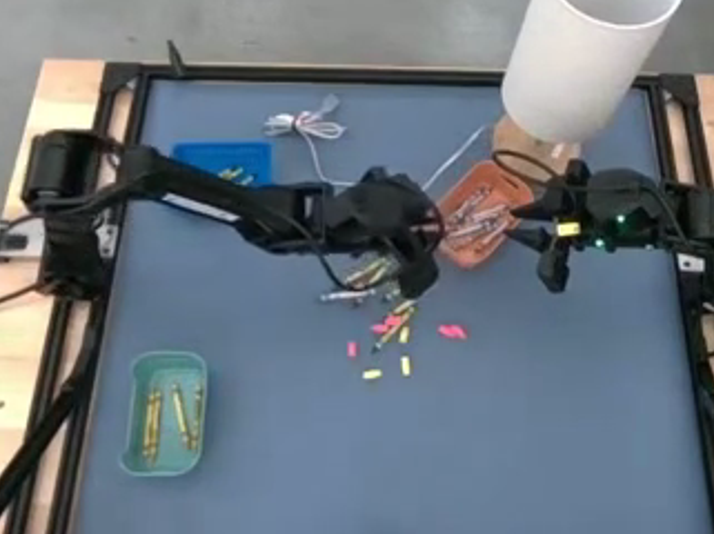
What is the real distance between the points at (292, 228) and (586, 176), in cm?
40.1
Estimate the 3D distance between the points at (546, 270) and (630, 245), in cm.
10.8
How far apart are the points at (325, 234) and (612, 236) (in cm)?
35.2
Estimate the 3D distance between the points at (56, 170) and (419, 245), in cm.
43.5
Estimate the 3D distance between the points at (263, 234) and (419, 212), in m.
0.195
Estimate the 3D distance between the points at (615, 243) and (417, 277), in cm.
24.8
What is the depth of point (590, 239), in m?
0.890
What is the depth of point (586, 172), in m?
0.946
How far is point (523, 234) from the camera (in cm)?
94.5
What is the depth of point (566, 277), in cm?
89.1
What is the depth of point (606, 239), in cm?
87.7
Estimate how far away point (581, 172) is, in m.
0.943
